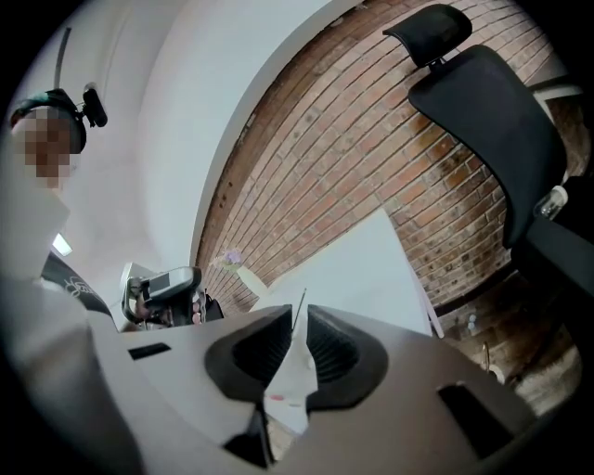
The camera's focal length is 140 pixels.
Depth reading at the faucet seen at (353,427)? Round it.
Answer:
not in view
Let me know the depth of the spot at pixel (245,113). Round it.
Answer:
18 inches
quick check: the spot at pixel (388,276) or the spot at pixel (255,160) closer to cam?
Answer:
the spot at pixel (388,276)
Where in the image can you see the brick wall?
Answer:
(371,159)
